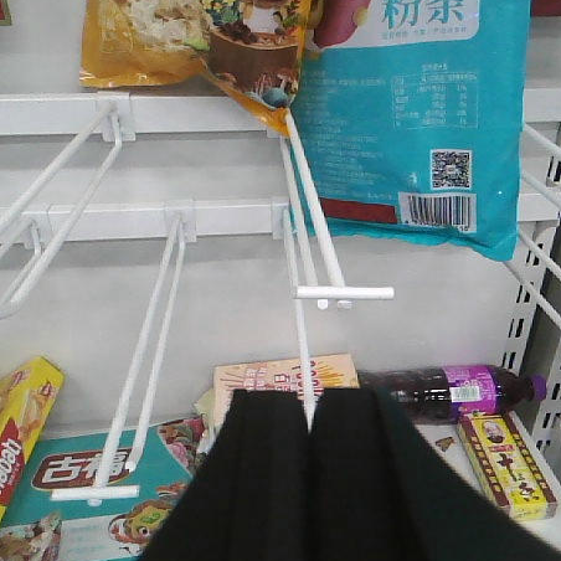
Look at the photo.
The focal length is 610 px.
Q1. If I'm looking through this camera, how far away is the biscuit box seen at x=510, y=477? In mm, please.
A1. 608

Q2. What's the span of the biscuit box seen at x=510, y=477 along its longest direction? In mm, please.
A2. 122

